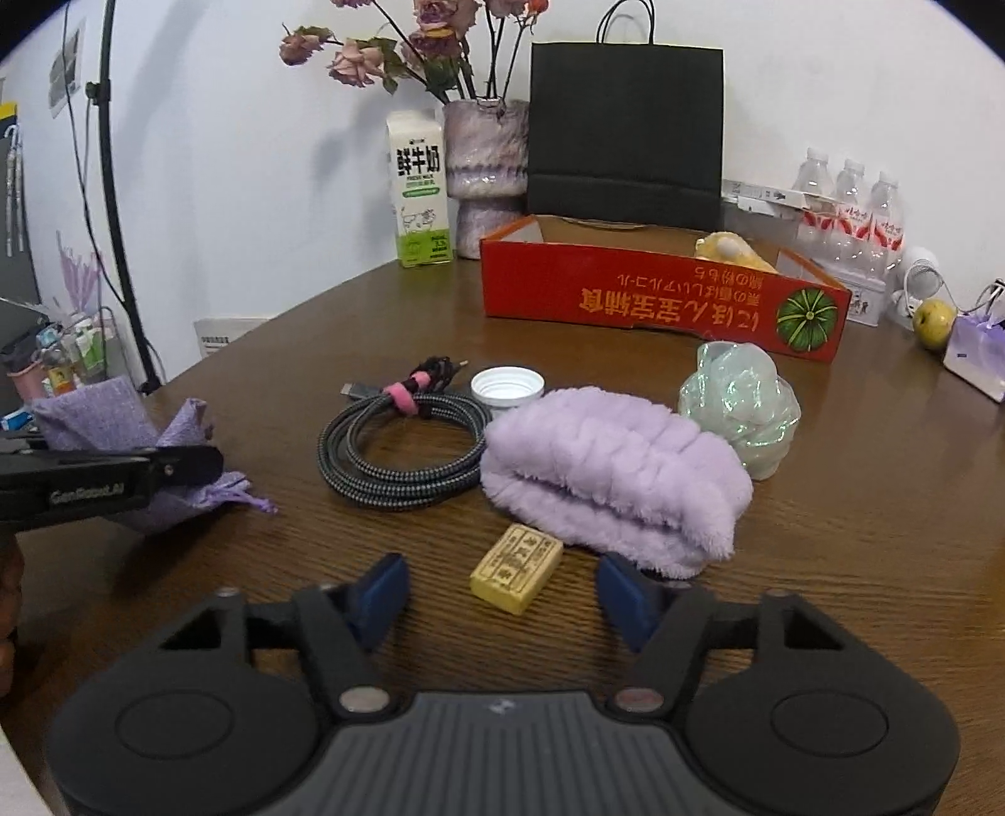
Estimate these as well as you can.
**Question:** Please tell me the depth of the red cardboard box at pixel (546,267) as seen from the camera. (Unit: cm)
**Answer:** 37.2

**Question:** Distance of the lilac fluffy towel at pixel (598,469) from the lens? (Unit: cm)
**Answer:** 15.6

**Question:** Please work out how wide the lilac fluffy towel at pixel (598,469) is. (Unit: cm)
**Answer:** 6.1

